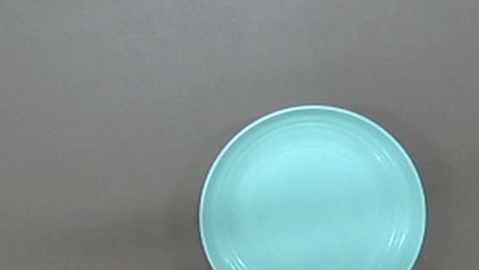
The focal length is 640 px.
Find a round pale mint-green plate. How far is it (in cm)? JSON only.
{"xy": [311, 200], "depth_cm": 57.5}
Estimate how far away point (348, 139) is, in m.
0.56
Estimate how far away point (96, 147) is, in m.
0.58
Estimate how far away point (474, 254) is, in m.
0.59
